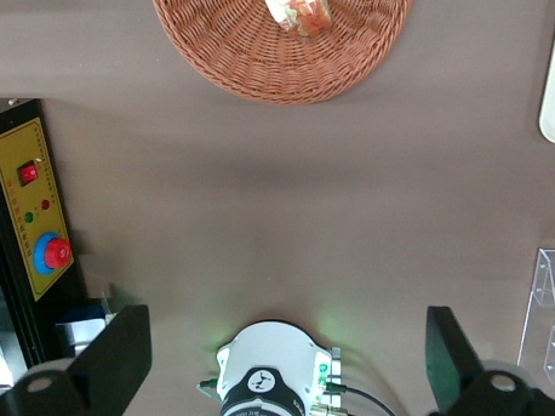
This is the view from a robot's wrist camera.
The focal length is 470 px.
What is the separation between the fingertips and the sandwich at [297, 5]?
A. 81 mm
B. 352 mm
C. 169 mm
B. 352 mm
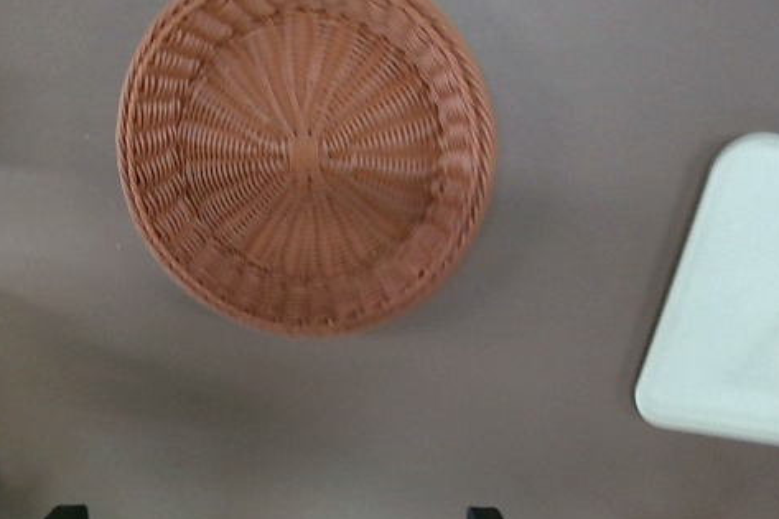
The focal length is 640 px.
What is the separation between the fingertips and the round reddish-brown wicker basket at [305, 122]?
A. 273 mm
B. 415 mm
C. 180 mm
B. 415 mm
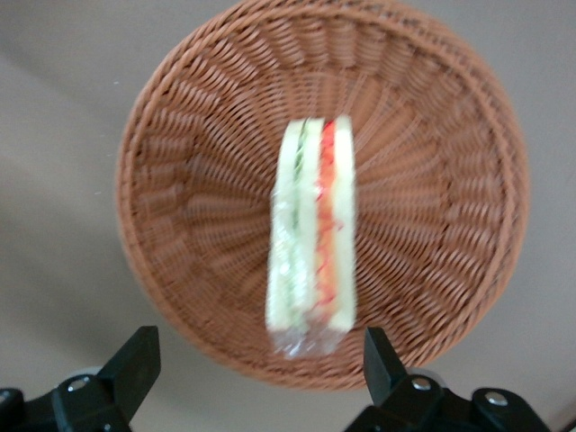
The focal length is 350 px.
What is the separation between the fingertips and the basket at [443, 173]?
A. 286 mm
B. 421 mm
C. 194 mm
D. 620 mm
C. 194 mm
